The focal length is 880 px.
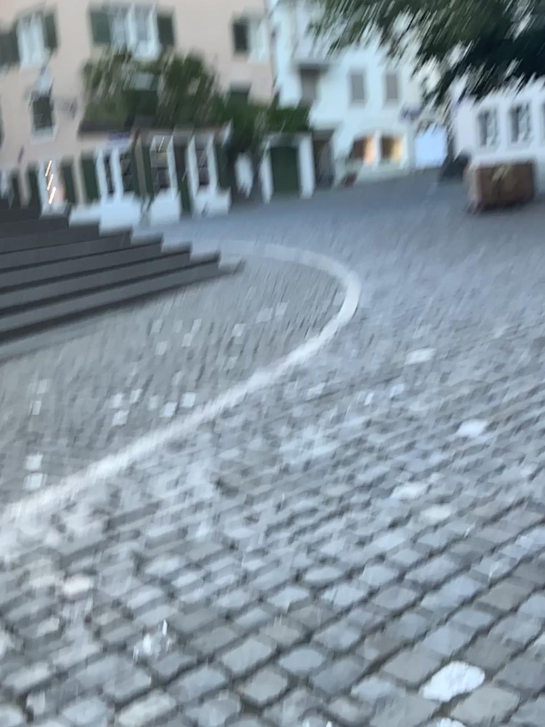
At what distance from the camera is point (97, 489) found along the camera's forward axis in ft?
12.7

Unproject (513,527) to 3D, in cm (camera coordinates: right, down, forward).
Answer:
(85, 58, 315)

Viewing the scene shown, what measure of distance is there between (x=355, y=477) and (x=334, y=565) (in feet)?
2.54

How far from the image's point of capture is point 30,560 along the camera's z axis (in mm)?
3319

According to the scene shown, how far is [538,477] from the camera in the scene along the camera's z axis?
140 inches

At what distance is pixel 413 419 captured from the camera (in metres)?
4.38

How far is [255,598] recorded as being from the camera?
9.35ft

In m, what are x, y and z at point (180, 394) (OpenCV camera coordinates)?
(-0.51, 0.17, 4.91)

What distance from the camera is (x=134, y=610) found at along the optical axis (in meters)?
2.87

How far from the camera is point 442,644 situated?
2493 millimetres

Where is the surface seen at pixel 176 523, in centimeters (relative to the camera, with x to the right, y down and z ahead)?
(-38, 63, 351)

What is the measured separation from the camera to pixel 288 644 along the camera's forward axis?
2.57m

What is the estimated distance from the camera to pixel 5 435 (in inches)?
181
